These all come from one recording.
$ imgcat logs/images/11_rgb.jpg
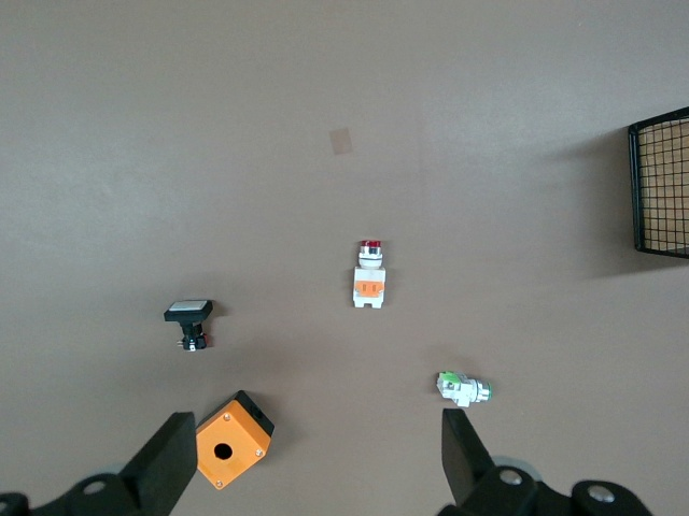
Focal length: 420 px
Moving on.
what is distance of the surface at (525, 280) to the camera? The camera's distance to the surface at (525, 280) comes out to 20.9 inches.
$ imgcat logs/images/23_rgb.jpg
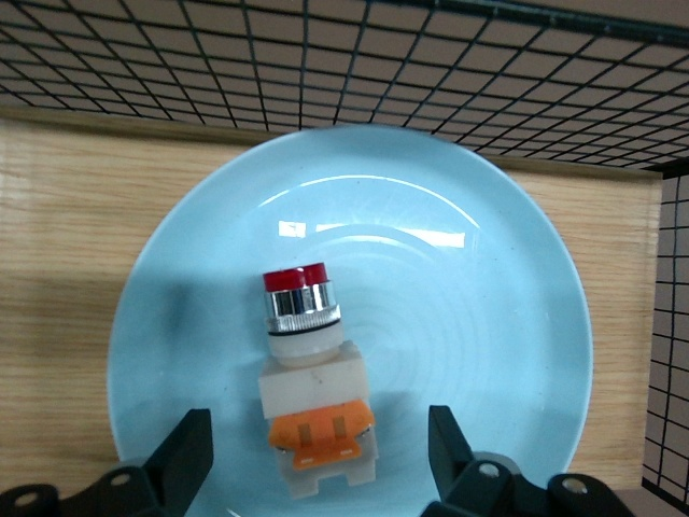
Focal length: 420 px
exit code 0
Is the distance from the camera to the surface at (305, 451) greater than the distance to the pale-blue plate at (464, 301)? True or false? False.
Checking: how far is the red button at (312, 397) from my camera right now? From the viewpoint of this photo, the red button at (312, 397) is 5.7 inches away.
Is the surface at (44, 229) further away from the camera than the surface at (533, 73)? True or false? True.
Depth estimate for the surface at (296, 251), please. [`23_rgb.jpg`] The camera's distance to the surface at (296, 251) comes out to 6.5 inches.
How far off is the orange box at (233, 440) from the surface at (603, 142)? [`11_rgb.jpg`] Measured point to point, the surface at (603, 142) and the orange box at (233, 440) are 22.6 inches apart.
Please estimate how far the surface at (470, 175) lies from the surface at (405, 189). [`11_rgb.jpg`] The actual distance between the surface at (470, 175) and the surface at (405, 189) is close to 3.2 inches.
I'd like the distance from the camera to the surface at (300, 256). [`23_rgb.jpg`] The image puts the surface at (300, 256) at a depth of 6.5 inches.
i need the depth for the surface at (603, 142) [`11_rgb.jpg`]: The surface at (603, 142) has a depth from the camera of 20.0 inches.
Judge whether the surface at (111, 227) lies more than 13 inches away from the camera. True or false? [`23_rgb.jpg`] False.
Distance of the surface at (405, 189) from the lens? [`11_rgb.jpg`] The surface at (405, 189) is at a depth of 20.3 inches.
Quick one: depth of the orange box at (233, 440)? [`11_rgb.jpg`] The distance from the camera to the orange box at (233, 440) is 19.3 inches.
